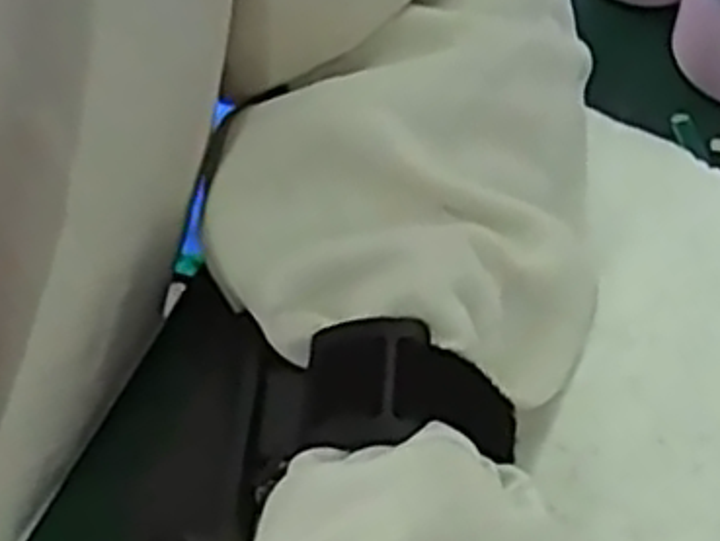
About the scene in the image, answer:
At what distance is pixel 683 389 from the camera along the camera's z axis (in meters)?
0.34

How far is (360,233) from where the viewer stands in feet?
0.96

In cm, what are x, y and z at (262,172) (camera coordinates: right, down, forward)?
(-2.5, -2.6, 31.2)

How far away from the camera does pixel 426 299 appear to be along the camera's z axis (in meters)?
0.28

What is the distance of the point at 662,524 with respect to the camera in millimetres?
319

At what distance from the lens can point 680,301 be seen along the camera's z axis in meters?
0.35

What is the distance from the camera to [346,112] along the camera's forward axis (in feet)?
1.00

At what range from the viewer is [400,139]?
0.30 m

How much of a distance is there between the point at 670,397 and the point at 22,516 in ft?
0.64

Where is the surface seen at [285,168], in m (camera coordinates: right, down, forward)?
(-0.019, -0.027, 0.309)

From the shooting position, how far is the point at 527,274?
29.0cm

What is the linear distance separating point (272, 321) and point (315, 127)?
53 millimetres

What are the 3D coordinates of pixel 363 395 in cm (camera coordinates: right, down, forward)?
(0.2, 3.0, 27.4)

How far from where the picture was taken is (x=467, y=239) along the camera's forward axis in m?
0.28
